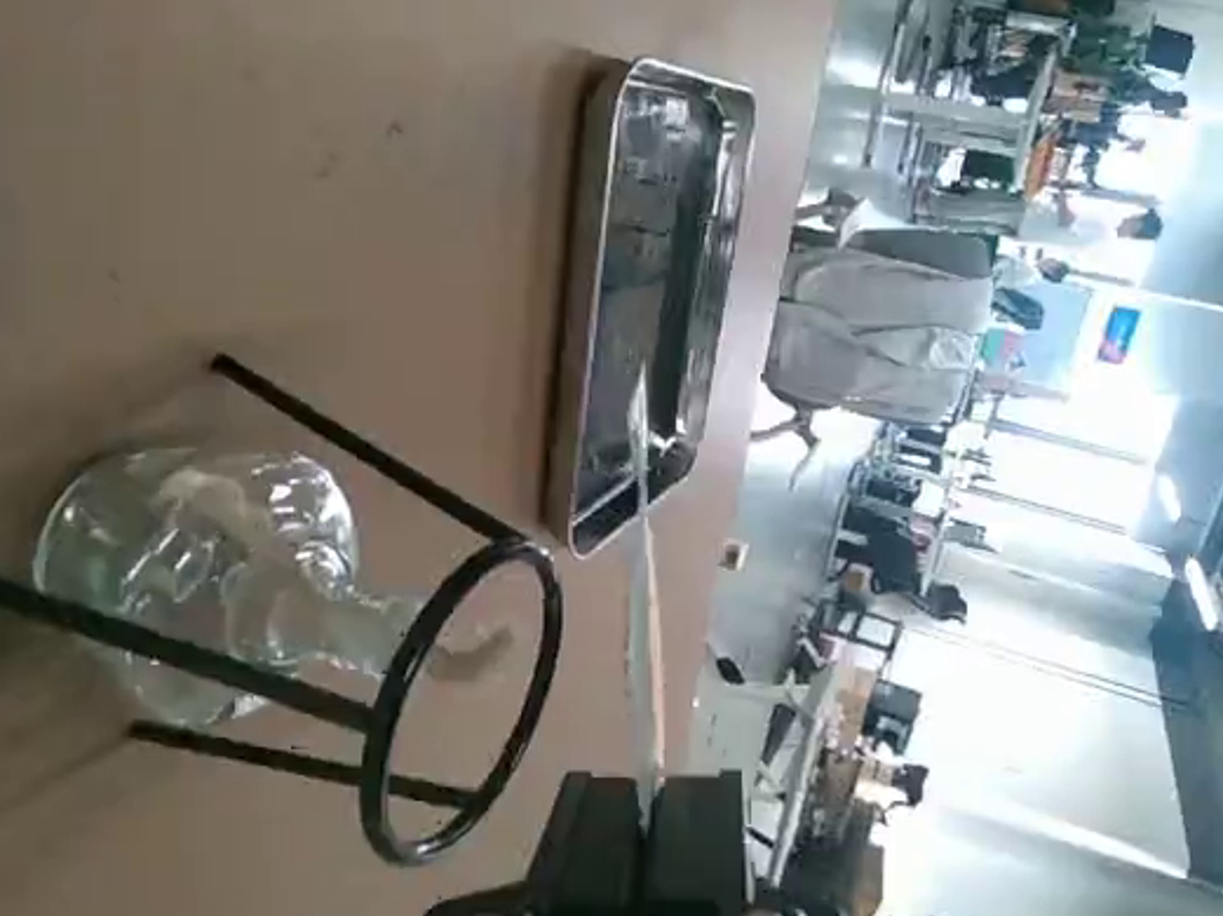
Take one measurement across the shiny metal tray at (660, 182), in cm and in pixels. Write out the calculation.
True span ≈ 26.8 cm
Opposite edges: (605, 542), (676, 68)
Span in the image = √((676 - 605)² + (542 - 68)²) = 479 px
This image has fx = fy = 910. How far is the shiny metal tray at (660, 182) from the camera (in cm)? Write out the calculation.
Depth = focal length · true span / span in the image = 910 · 26.8 / 479 = 50.9 cm
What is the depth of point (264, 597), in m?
0.231
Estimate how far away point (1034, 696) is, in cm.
642.6
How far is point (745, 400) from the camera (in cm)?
83.6
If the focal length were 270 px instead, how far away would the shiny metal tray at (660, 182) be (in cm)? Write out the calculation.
Depth = focal length · true span / span in the image = 270 · 26.8 / 479 = 15.1 cm
